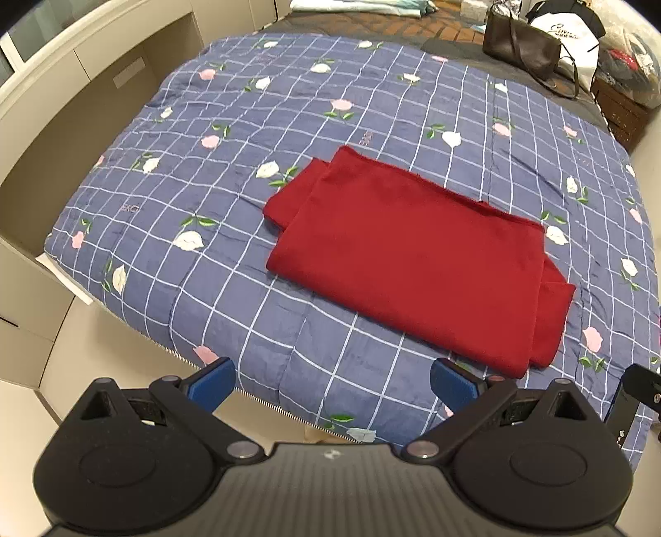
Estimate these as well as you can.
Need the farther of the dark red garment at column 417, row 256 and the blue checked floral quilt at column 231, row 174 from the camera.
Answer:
the blue checked floral quilt
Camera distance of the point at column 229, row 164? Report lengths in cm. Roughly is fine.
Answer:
57 centimetres
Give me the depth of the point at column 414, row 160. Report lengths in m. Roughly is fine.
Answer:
0.55 metres
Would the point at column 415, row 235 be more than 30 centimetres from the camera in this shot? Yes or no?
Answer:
yes
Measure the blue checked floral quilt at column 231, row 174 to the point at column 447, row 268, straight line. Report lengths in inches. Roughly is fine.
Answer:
17 inches
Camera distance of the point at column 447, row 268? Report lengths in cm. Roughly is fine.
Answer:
44 centimetres
